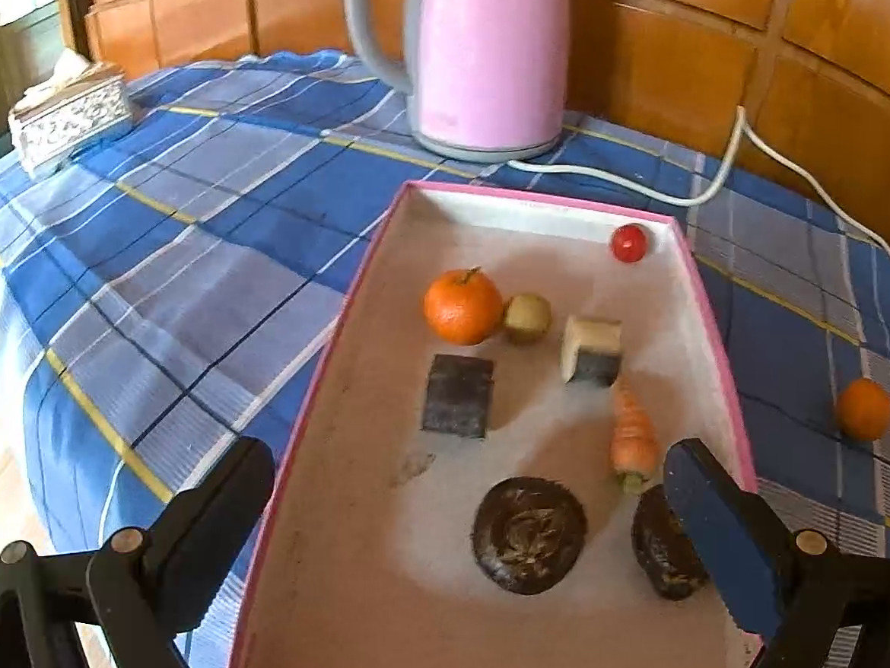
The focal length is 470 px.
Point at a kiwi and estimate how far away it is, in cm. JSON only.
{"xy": [527, 318], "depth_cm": 23.4}
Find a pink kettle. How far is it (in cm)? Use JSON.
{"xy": [486, 23], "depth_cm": 31.3}
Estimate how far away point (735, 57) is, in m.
0.391
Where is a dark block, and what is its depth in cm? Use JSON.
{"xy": [459, 396], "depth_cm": 18.3}
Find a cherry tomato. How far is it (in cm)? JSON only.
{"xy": [630, 245], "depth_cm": 29.2}
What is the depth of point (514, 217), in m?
0.312
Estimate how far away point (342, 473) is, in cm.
18.7
